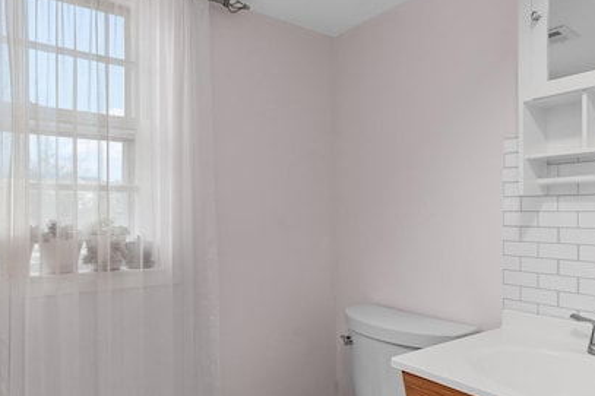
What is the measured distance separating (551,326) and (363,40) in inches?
56.3

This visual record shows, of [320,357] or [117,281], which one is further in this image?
[320,357]

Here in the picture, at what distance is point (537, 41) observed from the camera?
1.38m

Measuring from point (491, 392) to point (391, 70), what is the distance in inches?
55.4

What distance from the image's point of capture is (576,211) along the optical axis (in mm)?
1369

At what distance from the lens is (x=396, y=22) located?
78.2 inches

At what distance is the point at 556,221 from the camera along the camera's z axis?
1416 mm

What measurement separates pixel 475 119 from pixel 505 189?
11.1 inches

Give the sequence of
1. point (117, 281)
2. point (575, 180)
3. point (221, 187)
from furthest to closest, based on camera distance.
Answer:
point (221, 187)
point (117, 281)
point (575, 180)

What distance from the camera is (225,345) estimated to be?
188cm

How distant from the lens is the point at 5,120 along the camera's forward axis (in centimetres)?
143

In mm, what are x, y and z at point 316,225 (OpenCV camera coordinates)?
(94, 138, 2219)

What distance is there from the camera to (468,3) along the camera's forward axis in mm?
1703

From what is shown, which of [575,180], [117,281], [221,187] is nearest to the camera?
[575,180]

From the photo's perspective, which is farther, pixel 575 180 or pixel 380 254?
pixel 380 254

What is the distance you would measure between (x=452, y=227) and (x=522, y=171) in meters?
0.38

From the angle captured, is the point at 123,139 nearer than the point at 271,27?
Yes

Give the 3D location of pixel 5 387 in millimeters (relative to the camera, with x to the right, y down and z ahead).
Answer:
(-870, 570, 1375)

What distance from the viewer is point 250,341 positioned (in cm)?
196

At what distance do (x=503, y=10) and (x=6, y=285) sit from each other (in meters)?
1.80

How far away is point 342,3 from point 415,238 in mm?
1014

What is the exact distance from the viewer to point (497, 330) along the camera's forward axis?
4.84 ft

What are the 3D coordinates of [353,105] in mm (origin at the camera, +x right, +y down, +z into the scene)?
(262, -423, 2192)
